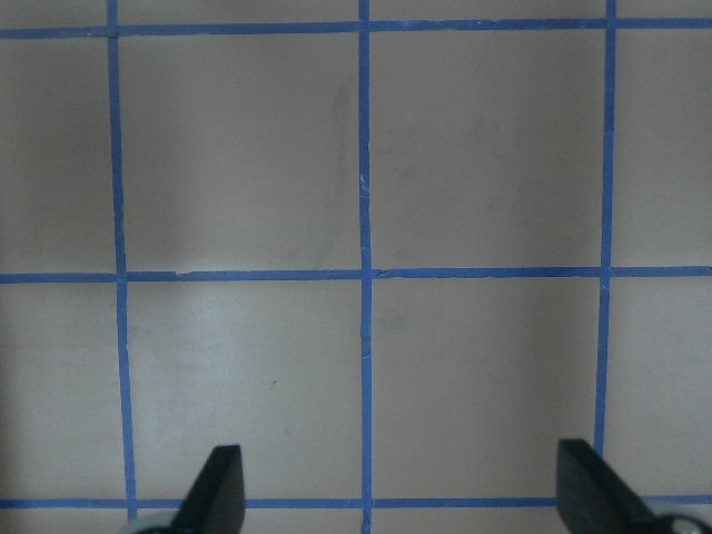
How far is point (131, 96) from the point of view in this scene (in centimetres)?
50.5

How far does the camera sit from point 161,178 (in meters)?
0.512

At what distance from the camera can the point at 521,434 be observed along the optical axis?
53.2 cm

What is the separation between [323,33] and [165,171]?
20.5 cm

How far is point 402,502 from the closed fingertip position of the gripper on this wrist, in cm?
42.4

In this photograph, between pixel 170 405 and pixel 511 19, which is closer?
pixel 511 19

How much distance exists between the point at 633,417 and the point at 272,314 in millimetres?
385

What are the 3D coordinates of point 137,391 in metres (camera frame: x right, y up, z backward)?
(-0.227, -0.127, -0.531)

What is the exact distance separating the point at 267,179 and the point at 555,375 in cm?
35.1

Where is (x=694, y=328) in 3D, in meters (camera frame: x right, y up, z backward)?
(0.340, -0.062, -0.521)

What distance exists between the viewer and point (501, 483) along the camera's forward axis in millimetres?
536

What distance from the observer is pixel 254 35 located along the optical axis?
1.639 ft

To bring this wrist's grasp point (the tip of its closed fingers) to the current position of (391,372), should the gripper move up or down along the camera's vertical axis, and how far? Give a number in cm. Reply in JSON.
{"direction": "down", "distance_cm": 4.9}

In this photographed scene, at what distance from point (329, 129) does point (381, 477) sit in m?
0.358

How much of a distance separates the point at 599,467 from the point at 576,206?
0.430 m

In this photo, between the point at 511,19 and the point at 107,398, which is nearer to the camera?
the point at 511,19

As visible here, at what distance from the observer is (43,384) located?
1.740 feet

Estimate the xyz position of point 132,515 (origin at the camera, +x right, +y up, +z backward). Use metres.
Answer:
(-0.237, -0.262, -0.543)

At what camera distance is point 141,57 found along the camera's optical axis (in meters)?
0.502

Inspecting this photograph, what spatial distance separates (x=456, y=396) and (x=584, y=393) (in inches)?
5.13

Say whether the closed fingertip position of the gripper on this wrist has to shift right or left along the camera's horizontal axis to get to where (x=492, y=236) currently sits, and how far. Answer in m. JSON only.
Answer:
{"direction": "right", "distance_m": 0.121}

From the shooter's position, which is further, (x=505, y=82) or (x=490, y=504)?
(x=490, y=504)

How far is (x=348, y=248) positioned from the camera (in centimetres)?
51.7

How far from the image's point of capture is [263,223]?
51.5cm

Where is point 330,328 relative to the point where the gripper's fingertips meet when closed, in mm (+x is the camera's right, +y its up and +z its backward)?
(-39, -5, -364)
